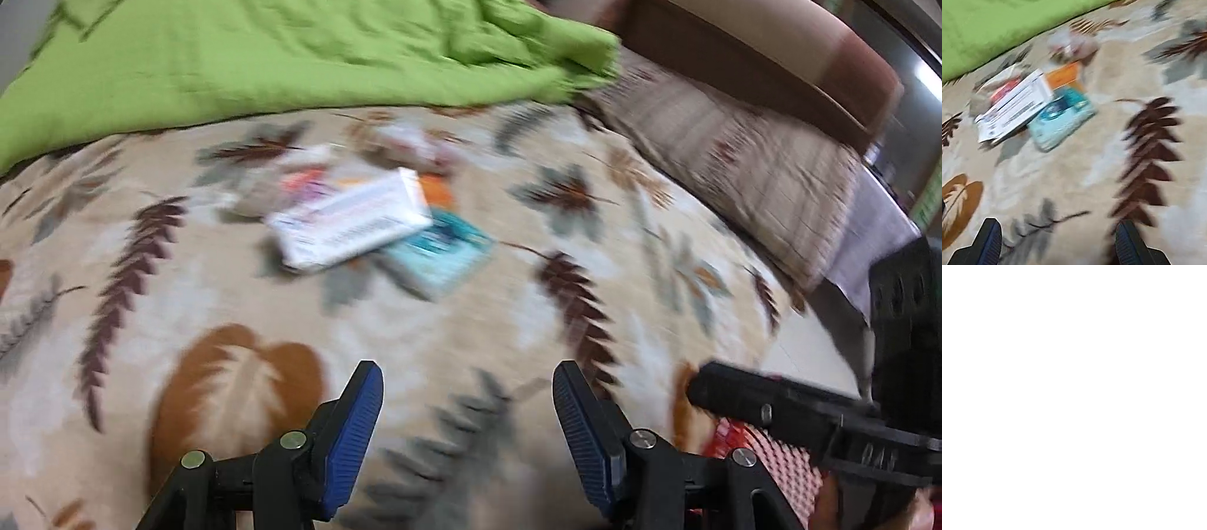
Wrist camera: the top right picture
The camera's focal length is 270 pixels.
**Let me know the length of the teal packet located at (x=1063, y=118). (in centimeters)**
approximately 7.9 centimeters

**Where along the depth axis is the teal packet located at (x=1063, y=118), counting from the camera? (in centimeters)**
approximately 29.8 centimeters

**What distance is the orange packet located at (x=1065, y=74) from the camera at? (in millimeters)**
approximately 342 millimeters

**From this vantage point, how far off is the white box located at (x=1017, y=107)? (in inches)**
approximately 13.7 inches

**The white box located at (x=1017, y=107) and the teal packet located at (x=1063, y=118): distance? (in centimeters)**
approximately 8.0 centimeters

